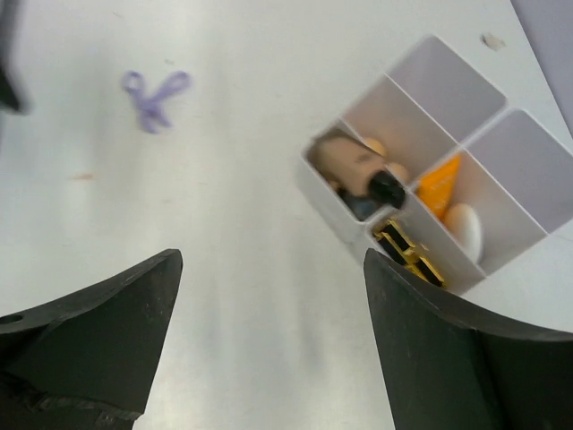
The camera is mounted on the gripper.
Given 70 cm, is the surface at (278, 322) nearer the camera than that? Yep.
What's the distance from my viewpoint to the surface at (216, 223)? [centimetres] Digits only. 38.7
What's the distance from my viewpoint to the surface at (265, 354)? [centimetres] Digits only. 34.3
